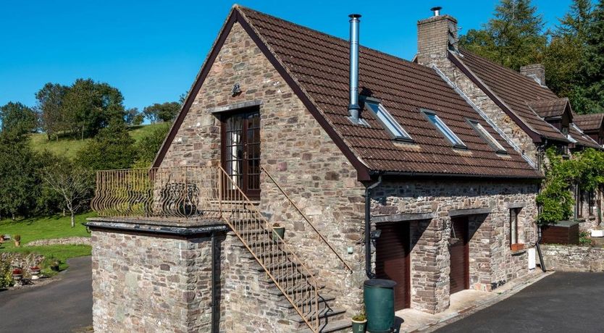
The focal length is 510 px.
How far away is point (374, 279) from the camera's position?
1065cm

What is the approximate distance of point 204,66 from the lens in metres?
14.3

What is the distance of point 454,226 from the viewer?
15.2 meters

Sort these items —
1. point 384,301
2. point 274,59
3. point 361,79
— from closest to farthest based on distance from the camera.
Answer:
1. point 384,301
2. point 274,59
3. point 361,79

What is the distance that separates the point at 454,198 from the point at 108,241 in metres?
8.93

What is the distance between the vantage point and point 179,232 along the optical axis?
10.7 meters

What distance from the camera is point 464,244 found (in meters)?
15.9

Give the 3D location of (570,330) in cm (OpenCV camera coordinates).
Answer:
(581, 355, 1114)

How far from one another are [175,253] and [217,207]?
3046 millimetres

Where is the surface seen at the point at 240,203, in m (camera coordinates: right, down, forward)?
(-1.53, 0.91, 12.74)

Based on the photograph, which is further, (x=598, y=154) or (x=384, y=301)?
(x=598, y=154)

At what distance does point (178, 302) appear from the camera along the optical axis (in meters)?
10.9

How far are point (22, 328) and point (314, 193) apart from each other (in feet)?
30.7

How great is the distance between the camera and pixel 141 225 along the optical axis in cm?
1159

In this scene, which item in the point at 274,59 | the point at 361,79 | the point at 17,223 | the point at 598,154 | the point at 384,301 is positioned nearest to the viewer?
the point at 384,301

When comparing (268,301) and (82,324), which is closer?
(268,301)

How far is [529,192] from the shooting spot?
17797 mm

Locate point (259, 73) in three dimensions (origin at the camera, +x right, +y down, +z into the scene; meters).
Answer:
(-1.06, -2.33, 12.91)

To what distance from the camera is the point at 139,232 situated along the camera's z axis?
11.8 metres

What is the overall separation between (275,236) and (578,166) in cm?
1252

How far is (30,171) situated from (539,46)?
48154mm

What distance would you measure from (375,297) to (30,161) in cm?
4878

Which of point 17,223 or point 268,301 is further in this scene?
point 17,223
